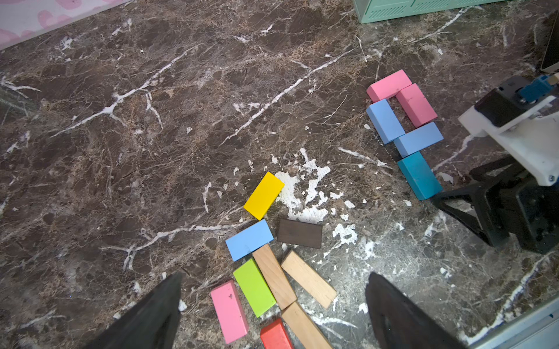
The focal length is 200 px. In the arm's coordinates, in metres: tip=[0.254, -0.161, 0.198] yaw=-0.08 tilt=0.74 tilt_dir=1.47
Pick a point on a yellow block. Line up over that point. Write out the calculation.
Yellow block: pixel (264, 196)
Spot straight below the gripper: (271, 250)
Error right in the image ≈ -0.010 m
Error up in the image ≈ 0.068 m
Image right, in the arm's axes = (cos(yaw), sin(yaw)) = (cos(-0.08), sin(-0.08)) = (0.997, -0.080)
Image up, in the arm's axes = (-sin(yaw), cos(yaw)) = (0.080, 0.997)
Move = error right · image right + error up · image up = -0.010 · (0.997, -0.080) + 0.068 · (0.080, 0.997) = (-0.005, 0.069) m
Target = tip + move = (0.254, -0.161) + (-0.005, 0.069) = (0.249, -0.092) m
Distance to move = √((-0.005)² + 0.069²) = 0.069 m
Lined up to begin with (within 0.02 m)? 0.069 ≥ 0.02, so no
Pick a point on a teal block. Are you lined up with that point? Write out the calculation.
Teal block: pixel (419, 175)
Spot straight below the gripper: (271, 250)
Error right in the image ≈ 0.211 m
Error up in the image ≈ 0.095 m
Image right, in the arm's axes = (cos(yaw), sin(yaw)) = (cos(-0.08), sin(-0.08)) = (0.997, -0.080)
Image up, in the arm's axes = (-sin(yaw), cos(yaw)) = (0.080, 0.997)
Move = error right · image right + error up · image up = 0.211 · (0.997, -0.080) + 0.095 · (0.080, 0.997) = (0.218, 0.078) m
Target = tip + move = (0.254, -0.161) + (0.218, 0.078) = (0.472, -0.083) m
Distance to move = √(0.218² + 0.078²) = 0.232 m
Lined up (within 0.02 m)? 0.232 ≥ 0.02, so no
